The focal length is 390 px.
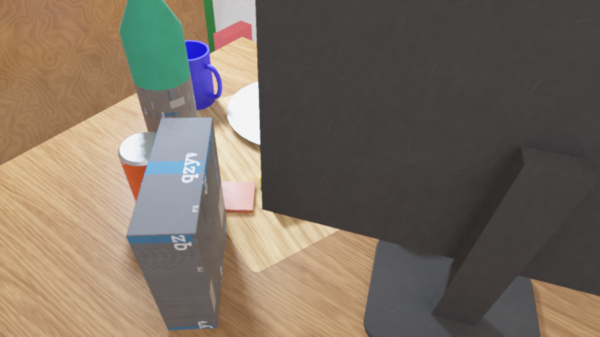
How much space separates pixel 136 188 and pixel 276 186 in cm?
24.4

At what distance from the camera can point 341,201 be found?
0.447m

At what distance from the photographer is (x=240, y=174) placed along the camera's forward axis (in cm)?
68.4

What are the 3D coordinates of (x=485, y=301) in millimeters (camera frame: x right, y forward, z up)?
(217, 454, -156)

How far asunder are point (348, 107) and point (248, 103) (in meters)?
0.496

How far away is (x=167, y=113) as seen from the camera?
0.617 m

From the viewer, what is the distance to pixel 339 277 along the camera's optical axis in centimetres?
54.8

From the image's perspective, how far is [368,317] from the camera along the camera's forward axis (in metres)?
0.498

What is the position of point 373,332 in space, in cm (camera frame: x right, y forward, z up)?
(9.1, 48.4, -20.5)

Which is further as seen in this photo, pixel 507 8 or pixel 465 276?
pixel 465 276

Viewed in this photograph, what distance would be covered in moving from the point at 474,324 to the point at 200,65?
629 mm

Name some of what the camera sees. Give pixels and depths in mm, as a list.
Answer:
- box (182, 224): 356 mm
- tile (238, 196): 635 mm

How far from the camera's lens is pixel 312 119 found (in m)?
0.379

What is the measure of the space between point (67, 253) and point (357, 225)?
1.358 ft

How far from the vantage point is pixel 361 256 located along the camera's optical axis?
57.5cm

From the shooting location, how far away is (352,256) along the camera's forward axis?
574 millimetres

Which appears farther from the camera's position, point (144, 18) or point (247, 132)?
point (247, 132)

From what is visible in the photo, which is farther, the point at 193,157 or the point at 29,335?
the point at 29,335
